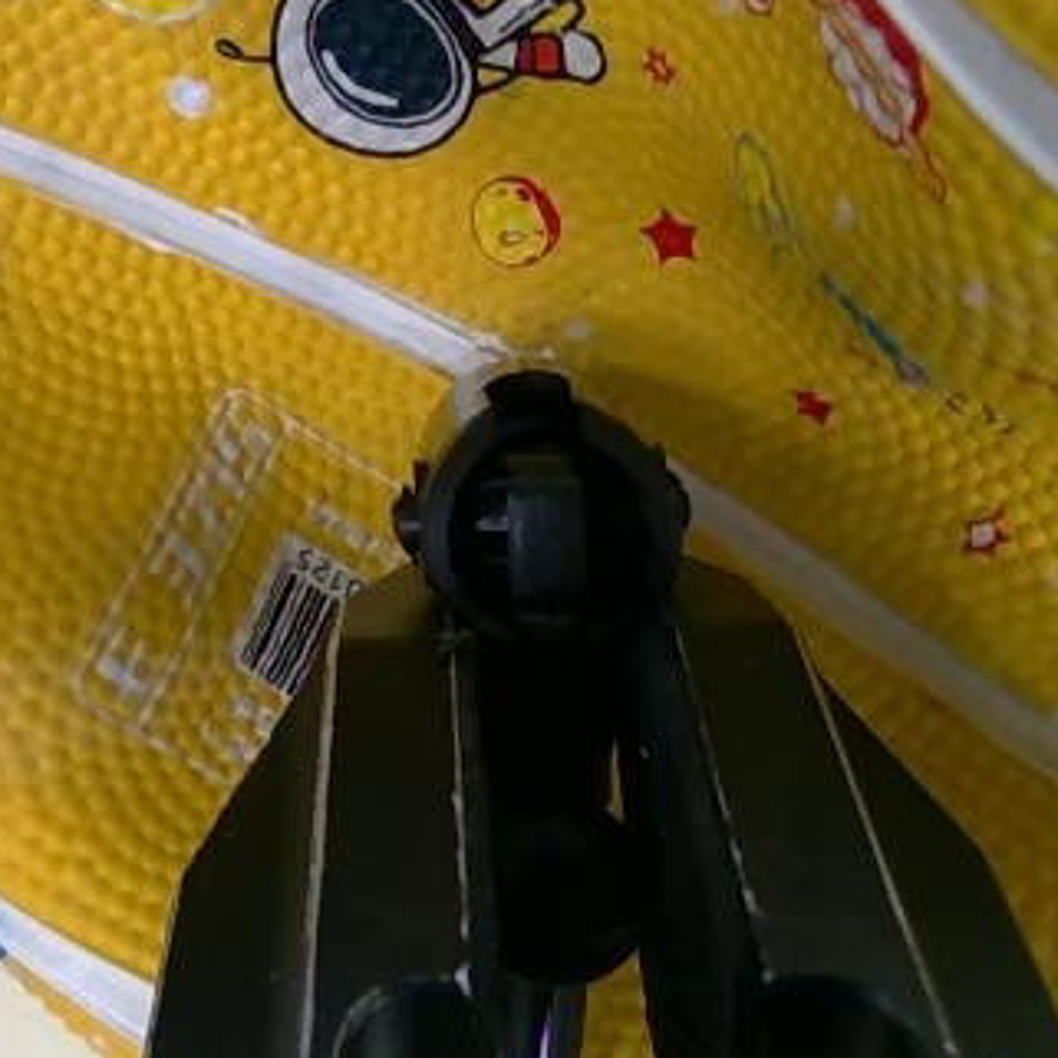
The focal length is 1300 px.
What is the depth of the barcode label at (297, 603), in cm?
11.3
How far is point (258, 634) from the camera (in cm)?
10.9
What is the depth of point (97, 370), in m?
0.11
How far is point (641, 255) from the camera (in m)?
0.10
